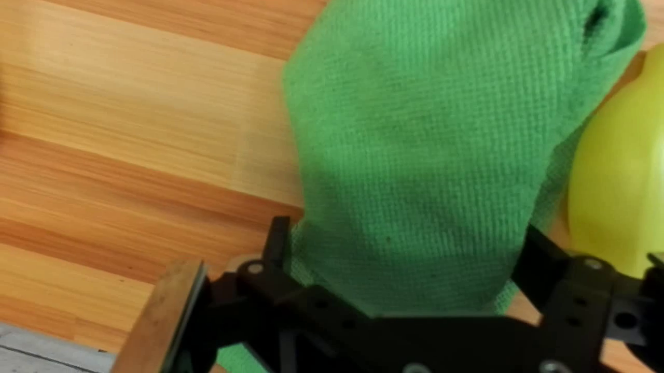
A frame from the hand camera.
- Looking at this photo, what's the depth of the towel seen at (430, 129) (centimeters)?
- about 13.4cm
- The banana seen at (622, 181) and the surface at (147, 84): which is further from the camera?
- the surface at (147, 84)
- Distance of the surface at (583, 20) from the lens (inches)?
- about 4.6in
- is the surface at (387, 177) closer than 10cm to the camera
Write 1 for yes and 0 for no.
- 0
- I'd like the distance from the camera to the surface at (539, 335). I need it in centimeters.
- about 7.7cm
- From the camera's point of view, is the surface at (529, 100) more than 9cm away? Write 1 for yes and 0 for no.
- 1
